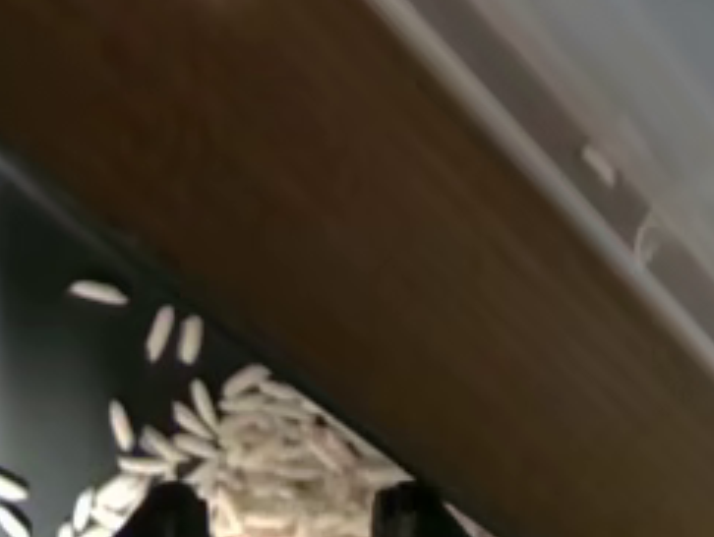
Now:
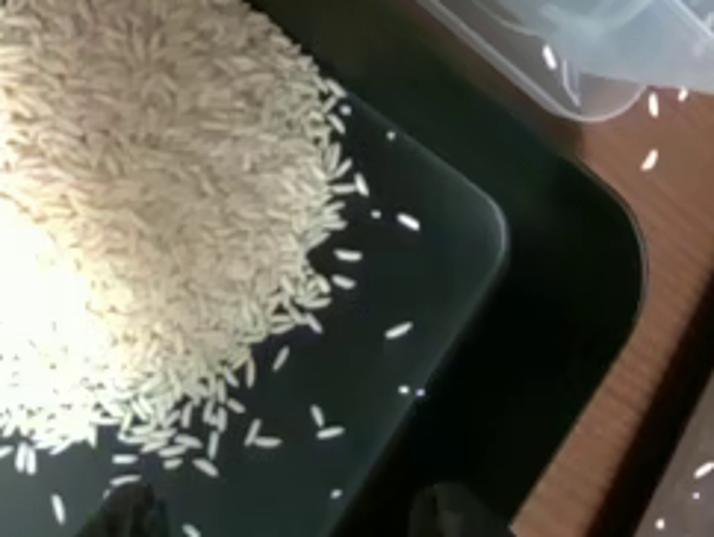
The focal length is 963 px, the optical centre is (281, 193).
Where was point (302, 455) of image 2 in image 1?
out of view
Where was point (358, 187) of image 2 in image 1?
out of view
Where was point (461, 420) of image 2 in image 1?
out of view
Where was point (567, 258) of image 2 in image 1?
out of view
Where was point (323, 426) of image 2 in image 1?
out of view
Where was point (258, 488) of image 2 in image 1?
out of view
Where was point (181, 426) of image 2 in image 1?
out of view
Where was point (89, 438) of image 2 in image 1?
out of view
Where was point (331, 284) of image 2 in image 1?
out of view
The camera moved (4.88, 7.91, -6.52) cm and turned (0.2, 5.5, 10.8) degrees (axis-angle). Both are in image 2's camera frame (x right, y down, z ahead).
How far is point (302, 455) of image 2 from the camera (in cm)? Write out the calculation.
Match in image 1: out of view, so can't triangulate
Estimated depth ~ 23.3 cm
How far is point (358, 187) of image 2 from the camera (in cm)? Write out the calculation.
Match in image 1: out of view, so can't triangulate
Estimated depth ~ 22.6 cm
